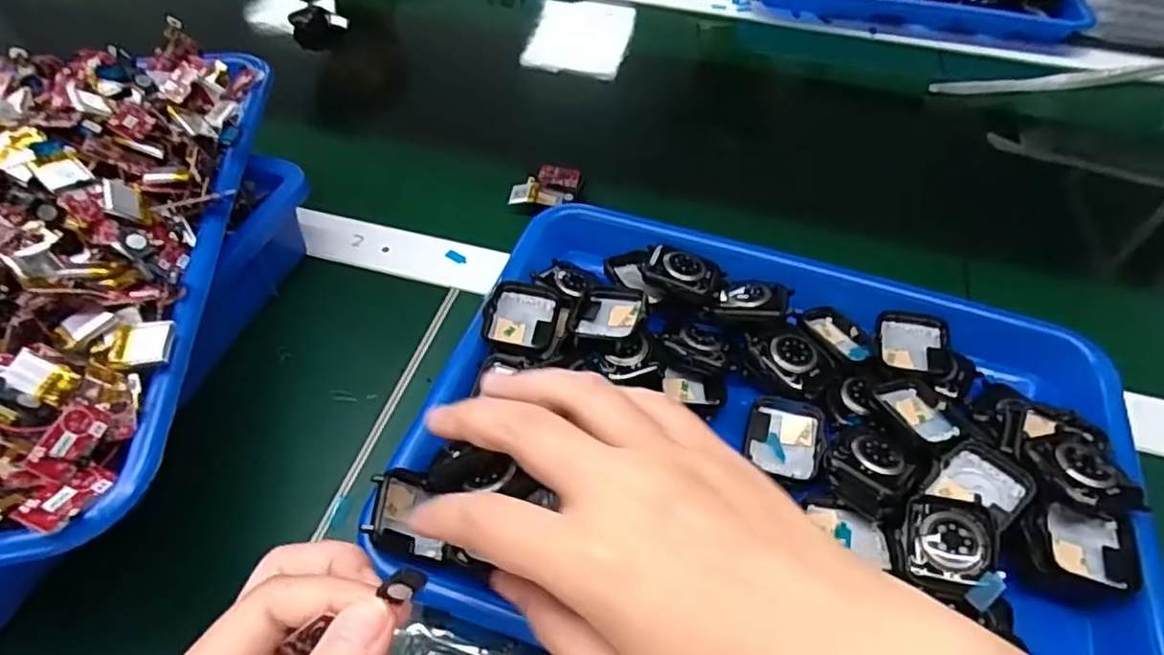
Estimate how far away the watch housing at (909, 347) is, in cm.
35.9
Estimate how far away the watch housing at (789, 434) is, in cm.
32.8
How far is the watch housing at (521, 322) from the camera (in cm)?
35.0
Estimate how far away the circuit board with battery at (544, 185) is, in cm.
48.0
